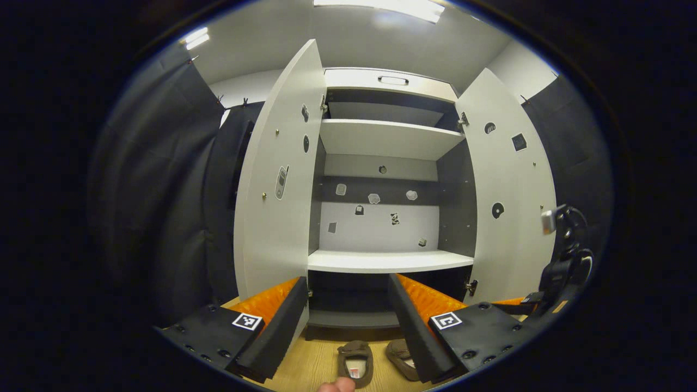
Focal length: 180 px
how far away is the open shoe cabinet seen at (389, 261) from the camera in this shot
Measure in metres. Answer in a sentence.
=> It's about 0.476 meters away.
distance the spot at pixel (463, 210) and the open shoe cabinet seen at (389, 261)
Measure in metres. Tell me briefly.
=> Close to 0.315 meters.
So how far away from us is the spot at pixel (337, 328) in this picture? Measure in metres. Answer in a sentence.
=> That's 0.383 meters.
